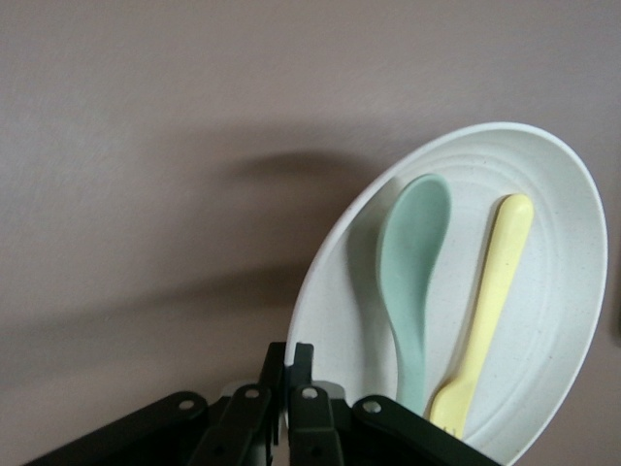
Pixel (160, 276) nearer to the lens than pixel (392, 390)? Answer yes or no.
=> no
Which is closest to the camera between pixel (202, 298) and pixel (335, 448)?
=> pixel (335, 448)
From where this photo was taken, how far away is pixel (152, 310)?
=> 0.224 meters
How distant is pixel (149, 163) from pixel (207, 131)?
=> 0.036 meters
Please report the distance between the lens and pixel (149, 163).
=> 0.208 meters
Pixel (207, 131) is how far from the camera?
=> 0.214 meters
